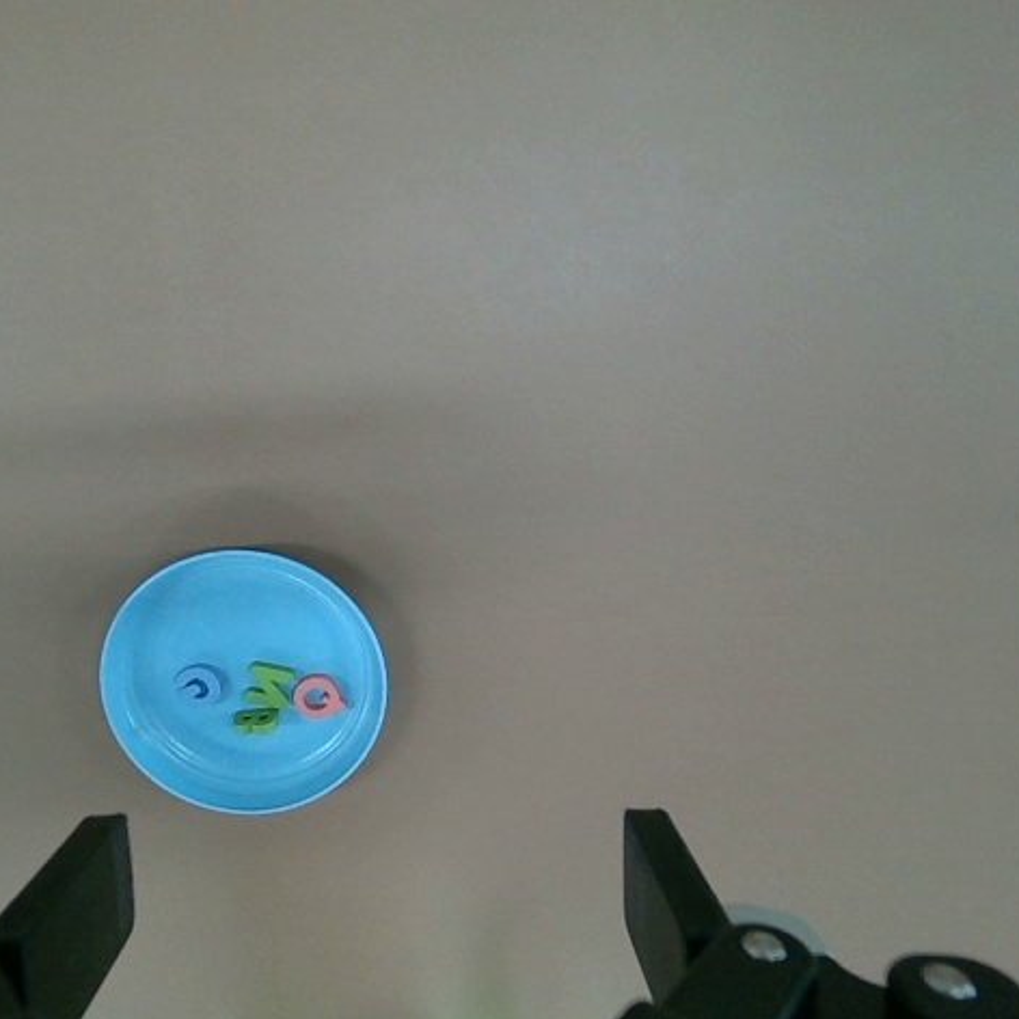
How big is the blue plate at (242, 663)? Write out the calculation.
Physical size ~ 19.8 cm
Edges: (102, 682), (387, 682)
Apparent size = 387 - 102 = 285 px
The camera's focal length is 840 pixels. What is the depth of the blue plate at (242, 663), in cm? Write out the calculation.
Distance = focal length * physical size / apparent size = 840 * 19.8 / 285 = 58.4 cm
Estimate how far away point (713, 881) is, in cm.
64.5
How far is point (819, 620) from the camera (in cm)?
59.7
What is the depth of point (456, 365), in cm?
55.4
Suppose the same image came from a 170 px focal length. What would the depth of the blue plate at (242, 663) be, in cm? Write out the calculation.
Distance = focal length * physical size / apparent size = 170 * 19.8 / 285 = 11.8 cm
